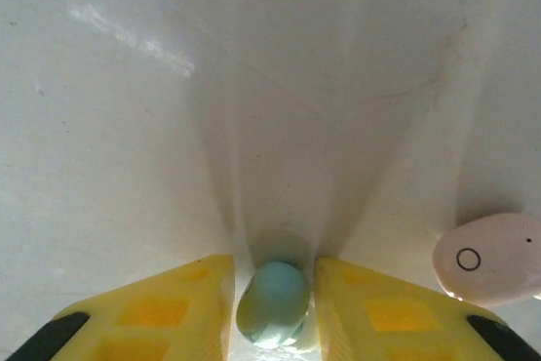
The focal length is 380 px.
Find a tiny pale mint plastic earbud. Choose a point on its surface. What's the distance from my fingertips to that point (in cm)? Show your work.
Where the fingertips would meet: at (275, 272), depth: about 9.4 cm
Tiny pale mint plastic earbud: at (273, 306), depth: about 8.5 cm
Forward = object depth - fingertip depth = 8.5 - 9.4 = -0.9 cm
Right of the fingertips: about -0.1 cm
Down from the fingertips: about 0.5 cm
Total distance = sqrt(forward^2 + right^2 + down^2) = sqrt((-0.9)^2 + (-0.1)^2 + 0.5^2) = 1.0 cm
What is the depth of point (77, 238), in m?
0.096
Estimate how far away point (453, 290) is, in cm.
7.2
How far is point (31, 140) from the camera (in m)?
0.080
